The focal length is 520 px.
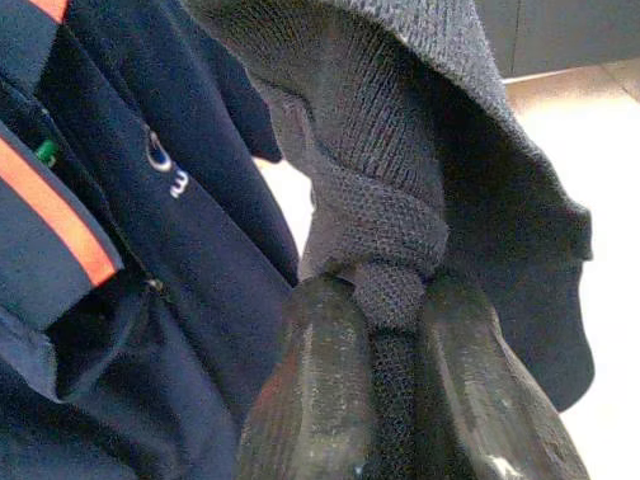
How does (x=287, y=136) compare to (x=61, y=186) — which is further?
(x=61, y=186)

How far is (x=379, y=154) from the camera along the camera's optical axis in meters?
0.082

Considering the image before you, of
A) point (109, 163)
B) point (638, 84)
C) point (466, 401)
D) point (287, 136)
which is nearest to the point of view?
point (466, 401)

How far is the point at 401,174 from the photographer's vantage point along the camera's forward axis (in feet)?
0.270

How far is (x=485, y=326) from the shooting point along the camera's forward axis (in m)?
0.071

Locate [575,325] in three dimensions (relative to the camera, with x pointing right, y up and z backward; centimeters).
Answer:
(6.4, -2.1, -12.4)

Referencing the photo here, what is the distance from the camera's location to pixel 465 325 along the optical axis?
71 mm

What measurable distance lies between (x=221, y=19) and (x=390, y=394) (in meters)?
0.068

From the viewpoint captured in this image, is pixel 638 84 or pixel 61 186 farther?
pixel 638 84

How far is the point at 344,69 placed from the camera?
0.083 m

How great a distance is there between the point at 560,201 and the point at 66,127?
0.223m

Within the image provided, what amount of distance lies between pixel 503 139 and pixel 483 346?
4.1cm

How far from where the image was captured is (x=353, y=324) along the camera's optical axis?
0.076 m

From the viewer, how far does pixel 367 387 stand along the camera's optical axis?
0.064m

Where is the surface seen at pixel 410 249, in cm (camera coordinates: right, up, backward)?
(1.5, -0.2, -8.3)

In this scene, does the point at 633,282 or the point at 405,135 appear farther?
the point at 633,282

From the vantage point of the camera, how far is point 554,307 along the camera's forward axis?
4.75 inches

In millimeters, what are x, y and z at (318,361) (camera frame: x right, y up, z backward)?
(0, -16, -66)

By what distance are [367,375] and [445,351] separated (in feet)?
0.036

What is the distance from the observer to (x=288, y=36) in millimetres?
90

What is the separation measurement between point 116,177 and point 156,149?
0.030 meters

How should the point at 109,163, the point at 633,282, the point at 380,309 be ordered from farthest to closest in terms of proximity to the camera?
the point at 633,282 > the point at 109,163 > the point at 380,309
